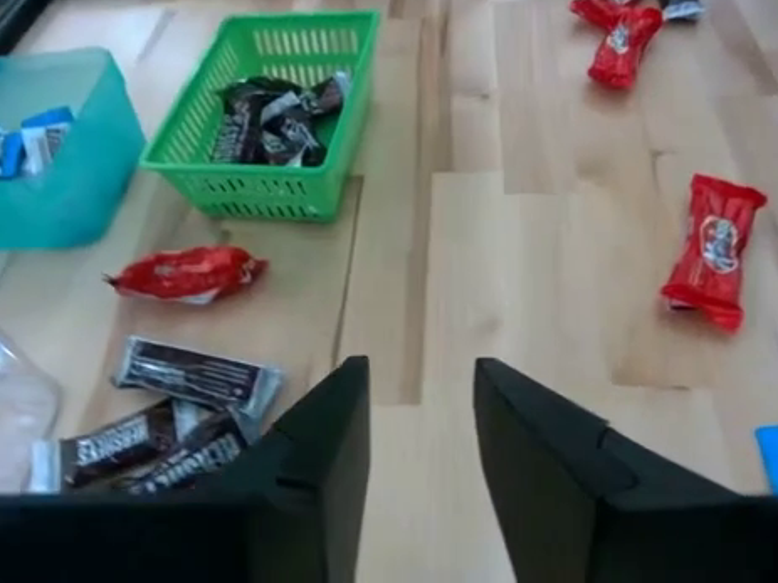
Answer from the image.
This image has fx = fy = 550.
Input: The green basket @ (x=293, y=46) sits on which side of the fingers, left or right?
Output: left
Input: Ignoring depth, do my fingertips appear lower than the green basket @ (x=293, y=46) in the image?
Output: yes
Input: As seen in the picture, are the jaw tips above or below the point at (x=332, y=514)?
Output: above
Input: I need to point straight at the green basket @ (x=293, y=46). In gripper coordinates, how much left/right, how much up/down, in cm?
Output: left by 6.9 / up by 8.3
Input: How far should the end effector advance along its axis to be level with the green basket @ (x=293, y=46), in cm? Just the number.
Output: 32.0
